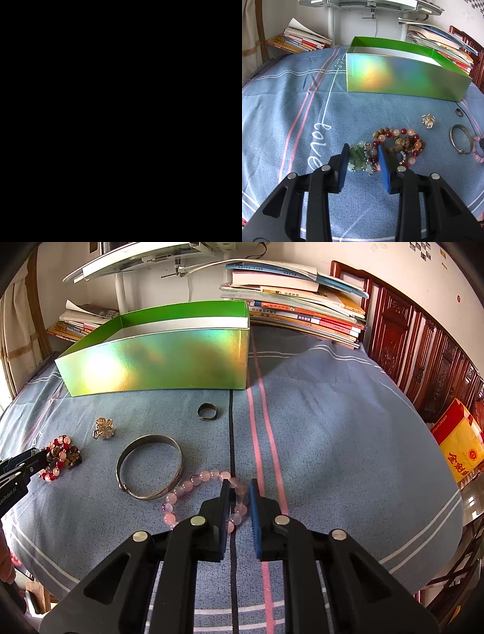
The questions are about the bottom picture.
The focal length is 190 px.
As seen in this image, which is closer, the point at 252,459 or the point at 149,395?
the point at 252,459

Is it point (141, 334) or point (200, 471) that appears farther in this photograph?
point (141, 334)

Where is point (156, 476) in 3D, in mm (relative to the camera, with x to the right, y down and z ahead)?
(-63, 30, 131)

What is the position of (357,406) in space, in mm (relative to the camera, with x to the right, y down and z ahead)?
(149, -40, 196)

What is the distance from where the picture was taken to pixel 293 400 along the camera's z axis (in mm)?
193

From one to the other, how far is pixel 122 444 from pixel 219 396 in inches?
4.38

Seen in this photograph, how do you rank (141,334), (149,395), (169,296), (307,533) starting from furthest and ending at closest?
(169,296) > (141,334) > (149,395) > (307,533)

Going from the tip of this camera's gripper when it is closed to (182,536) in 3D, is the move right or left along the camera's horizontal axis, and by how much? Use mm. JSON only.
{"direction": "left", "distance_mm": 24}

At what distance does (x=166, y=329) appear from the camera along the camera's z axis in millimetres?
301

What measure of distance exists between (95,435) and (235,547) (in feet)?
0.531

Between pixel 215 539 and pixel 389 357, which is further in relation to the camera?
pixel 389 357

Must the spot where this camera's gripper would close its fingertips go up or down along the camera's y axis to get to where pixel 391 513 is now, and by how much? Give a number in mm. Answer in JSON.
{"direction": "down", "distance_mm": 29}

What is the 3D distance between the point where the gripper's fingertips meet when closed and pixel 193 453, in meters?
0.048

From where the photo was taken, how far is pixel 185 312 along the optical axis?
285mm

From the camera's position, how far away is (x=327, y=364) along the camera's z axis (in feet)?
0.828

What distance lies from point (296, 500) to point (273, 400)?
0.350ft

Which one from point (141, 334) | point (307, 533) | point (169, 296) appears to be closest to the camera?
point (307, 533)

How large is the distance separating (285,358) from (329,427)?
0.140 metres

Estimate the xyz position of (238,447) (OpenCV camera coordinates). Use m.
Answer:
(-0.001, 0.008, 0.152)

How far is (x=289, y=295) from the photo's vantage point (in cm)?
26.7

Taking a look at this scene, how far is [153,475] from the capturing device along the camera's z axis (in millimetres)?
132

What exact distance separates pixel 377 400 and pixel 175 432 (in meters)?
0.267

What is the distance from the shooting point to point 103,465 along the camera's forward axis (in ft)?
0.438

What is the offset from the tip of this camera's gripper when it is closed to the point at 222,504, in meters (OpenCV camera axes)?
(-0.009, -0.003, -0.040)

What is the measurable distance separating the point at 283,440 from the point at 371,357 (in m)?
0.683

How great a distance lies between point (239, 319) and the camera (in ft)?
0.980

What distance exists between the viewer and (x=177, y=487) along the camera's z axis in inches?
4.92
